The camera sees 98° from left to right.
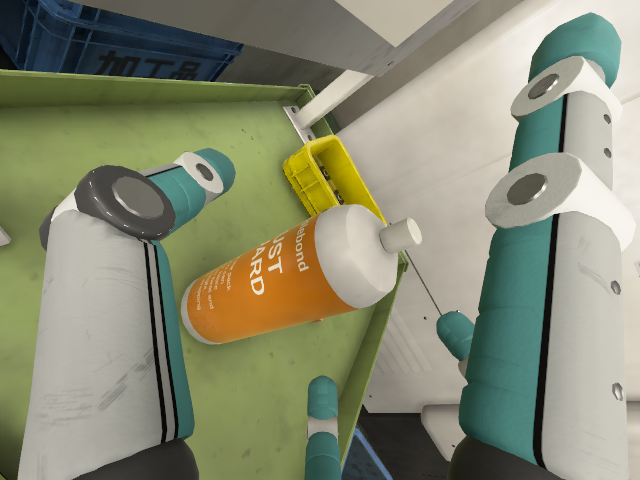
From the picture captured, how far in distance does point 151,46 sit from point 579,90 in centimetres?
73.1

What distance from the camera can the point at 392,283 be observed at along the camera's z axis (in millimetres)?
164

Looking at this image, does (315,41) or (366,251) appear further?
(315,41)

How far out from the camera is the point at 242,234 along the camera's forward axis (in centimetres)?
32.6

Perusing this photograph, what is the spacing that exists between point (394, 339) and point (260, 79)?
174.3cm

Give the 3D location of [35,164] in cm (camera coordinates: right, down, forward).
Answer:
(-20.6, -5.5, 20.1)

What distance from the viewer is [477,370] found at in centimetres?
4.3

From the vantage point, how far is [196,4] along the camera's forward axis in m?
0.121

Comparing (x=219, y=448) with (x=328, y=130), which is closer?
(x=219, y=448)

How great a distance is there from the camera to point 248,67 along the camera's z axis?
1.584m

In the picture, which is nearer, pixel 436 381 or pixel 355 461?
pixel 355 461

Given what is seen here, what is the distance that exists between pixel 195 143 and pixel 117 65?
425mm

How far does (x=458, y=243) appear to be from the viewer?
2.908 feet

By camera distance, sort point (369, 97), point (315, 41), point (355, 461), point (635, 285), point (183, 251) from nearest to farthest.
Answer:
point (315, 41) < point (183, 251) < point (355, 461) < point (635, 285) < point (369, 97)

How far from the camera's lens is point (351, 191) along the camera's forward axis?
52.8 cm

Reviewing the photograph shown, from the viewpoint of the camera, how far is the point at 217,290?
207 mm

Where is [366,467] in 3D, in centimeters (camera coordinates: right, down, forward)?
(10.1, 49.2, 60.0)

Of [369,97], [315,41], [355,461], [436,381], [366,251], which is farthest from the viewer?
[369,97]

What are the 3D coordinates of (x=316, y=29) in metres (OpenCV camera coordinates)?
(-0.002, -0.151, 0.198)

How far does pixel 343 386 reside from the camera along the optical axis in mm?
367

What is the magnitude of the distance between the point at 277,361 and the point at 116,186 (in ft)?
0.935

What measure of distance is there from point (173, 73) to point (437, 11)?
62.6 cm

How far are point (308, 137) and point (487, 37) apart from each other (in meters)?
0.525
